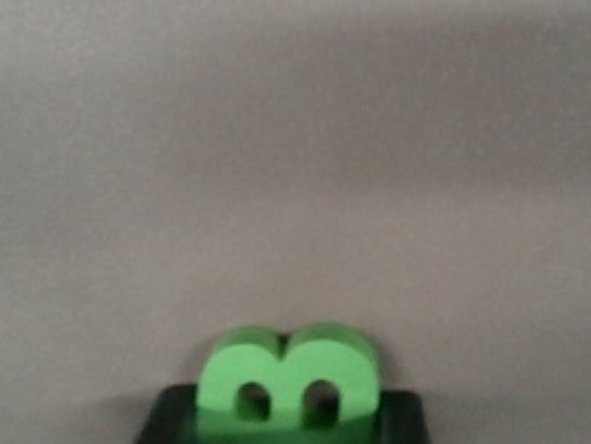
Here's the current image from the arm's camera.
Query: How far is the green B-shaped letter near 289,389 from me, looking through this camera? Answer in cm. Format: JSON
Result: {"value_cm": 15.1}
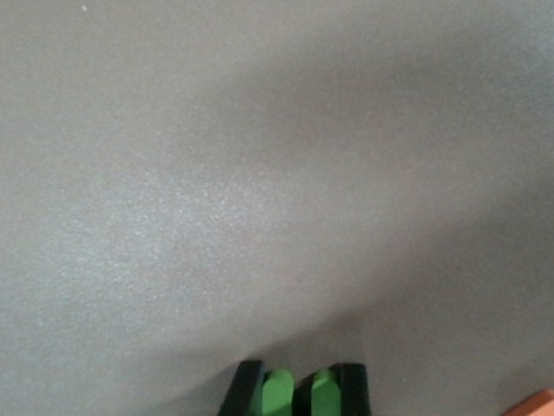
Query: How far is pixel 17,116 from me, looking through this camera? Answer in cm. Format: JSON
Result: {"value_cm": 16.2}
